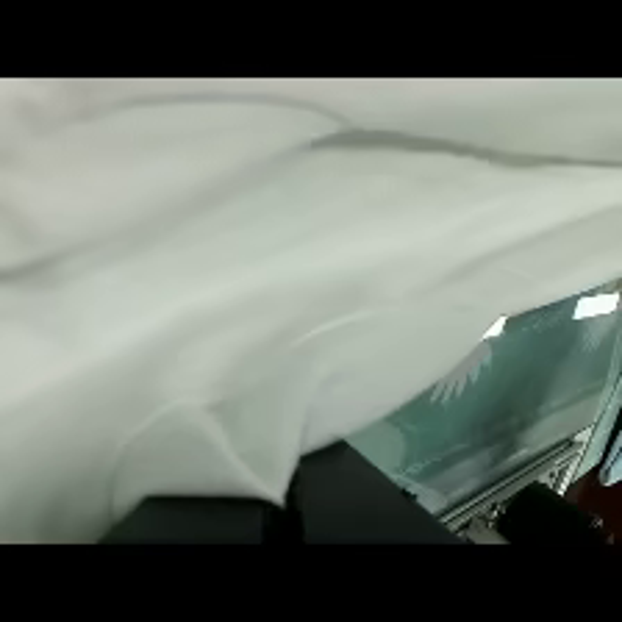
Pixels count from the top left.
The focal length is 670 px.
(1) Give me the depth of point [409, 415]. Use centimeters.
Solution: about 45.9 cm
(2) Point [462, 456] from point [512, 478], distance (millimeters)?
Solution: about 166 mm
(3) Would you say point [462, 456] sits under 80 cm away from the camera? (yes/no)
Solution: yes
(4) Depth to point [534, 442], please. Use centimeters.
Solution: about 70.7 cm
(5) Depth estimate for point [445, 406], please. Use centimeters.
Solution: about 49.6 cm
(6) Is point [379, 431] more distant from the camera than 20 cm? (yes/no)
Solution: yes
